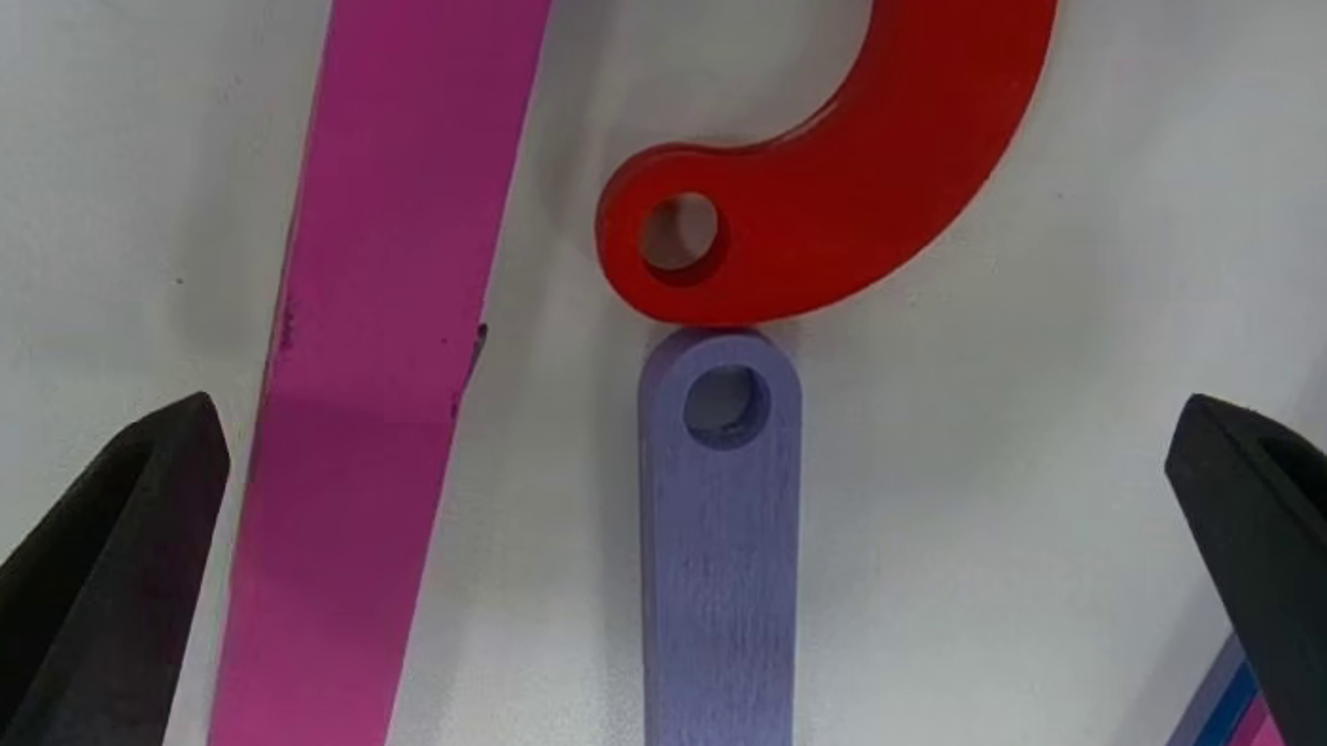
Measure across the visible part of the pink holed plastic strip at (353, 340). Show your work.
Actual size ≈ 2.0 cm
Endpoints: (275, 325), (470, 364)
Size in the image = √((470 − 275)² + (364 − 325)²) = 199 px
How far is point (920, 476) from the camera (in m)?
0.15
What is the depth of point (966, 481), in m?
0.15
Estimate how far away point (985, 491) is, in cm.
15.6
